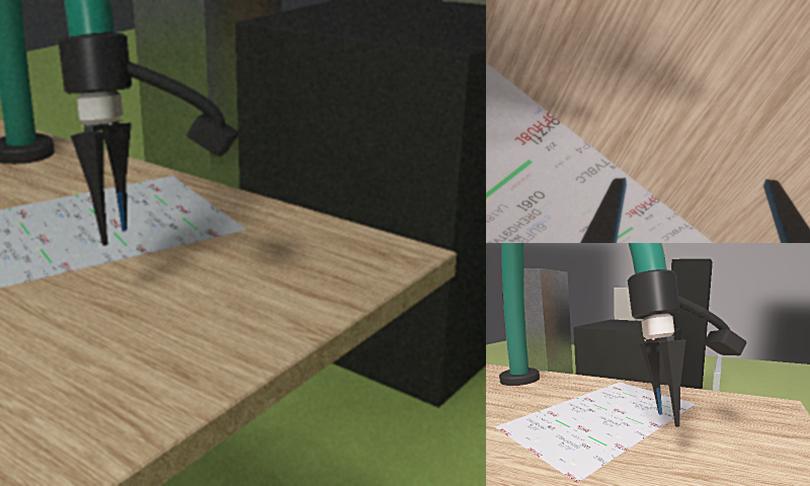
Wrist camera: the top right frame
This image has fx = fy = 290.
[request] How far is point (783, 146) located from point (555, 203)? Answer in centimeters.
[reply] 15.0
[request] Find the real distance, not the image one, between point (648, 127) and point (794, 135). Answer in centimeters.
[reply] 9.7
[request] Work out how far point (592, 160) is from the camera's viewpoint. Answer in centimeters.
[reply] 16.9
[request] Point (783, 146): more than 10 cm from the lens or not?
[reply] yes
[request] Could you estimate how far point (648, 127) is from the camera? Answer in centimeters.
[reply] 16.2
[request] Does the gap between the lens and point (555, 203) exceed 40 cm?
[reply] no
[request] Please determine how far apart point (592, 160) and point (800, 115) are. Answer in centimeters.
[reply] 12.9
